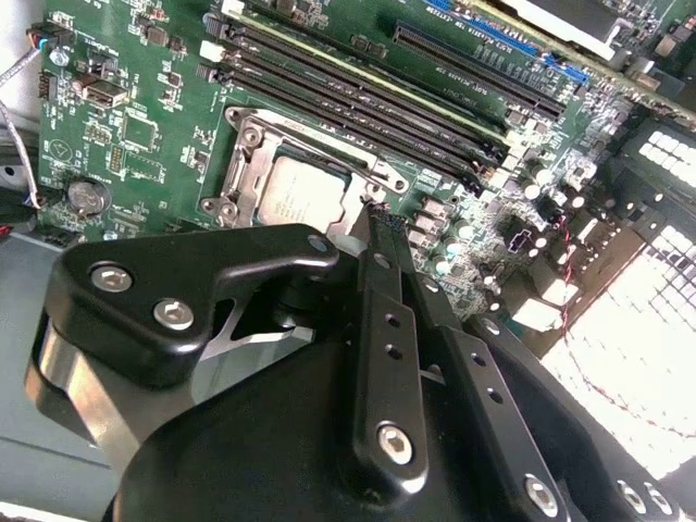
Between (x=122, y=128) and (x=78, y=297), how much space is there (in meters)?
0.20

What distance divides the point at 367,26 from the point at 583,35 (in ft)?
0.32

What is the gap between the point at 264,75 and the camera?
0.21 m

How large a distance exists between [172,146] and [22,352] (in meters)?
0.13

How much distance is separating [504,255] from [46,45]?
26.5 centimetres

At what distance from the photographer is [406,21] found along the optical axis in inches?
7.65

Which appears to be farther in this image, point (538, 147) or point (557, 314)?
point (557, 314)

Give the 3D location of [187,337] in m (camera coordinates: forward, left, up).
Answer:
(0.069, 0.026, -0.013)

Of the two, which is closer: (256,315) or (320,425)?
(320,425)

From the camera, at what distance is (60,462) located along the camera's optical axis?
175 mm

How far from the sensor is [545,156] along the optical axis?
0.23 meters

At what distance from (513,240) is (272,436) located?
0.21 metres

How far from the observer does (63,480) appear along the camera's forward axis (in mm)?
170

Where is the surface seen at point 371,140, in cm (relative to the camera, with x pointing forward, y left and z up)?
(22.3, -1.3, 6.1)

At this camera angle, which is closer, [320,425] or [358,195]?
[320,425]

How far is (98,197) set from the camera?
0.798 ft

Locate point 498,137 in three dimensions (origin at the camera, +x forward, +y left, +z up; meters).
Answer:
(0.206, -0.073, 0.058)

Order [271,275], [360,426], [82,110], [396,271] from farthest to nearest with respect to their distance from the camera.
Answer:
[82,110] > [396,271] > [271,275] > [360,426]

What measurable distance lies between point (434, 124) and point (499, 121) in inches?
1.30

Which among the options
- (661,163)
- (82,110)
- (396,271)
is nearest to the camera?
(396,271)

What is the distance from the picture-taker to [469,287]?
273 mm

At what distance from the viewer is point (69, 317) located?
0.07 m

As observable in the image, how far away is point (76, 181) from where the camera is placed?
0.793ft
